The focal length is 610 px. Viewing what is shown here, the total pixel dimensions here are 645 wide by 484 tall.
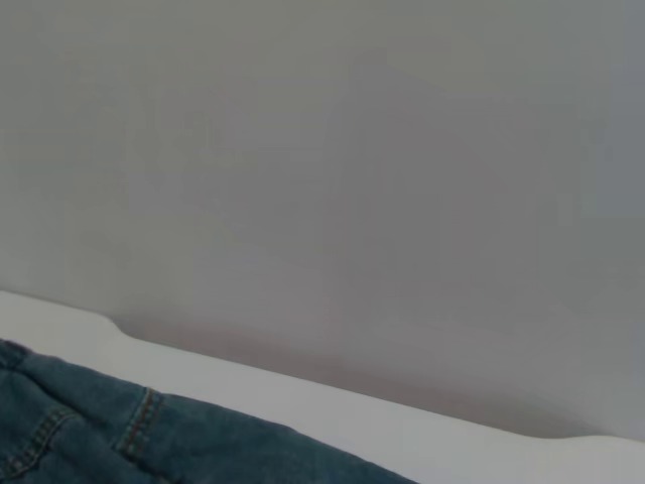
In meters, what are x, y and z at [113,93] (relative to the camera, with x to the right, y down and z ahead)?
(-0.160, -0.111, 0.454)

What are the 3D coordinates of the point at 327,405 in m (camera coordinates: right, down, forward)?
(-0.002, 0.108, 0.408)

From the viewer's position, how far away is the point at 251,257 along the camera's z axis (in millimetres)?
456

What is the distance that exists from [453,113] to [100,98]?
0.265 m

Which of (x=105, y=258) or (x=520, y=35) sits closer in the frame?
(x=520, y=35)

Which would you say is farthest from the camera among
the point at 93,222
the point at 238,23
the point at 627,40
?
the point at 93,222

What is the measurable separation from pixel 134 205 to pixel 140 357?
4.66 inches

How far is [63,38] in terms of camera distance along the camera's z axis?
45.5 cm

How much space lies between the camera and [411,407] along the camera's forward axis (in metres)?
0.412

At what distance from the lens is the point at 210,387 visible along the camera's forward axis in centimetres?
42.4

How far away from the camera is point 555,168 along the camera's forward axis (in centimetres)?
35.4

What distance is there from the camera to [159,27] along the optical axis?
422 millimetres

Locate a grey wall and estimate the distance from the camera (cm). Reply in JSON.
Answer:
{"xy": [353, 150], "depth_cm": 39.7}

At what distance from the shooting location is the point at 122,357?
1.516ft

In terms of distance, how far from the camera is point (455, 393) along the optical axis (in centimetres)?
42.7

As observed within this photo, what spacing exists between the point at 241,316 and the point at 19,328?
7.32 inches

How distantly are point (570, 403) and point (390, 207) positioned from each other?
0.172 m

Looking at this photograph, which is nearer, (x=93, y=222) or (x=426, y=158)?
(x=426, y=158)
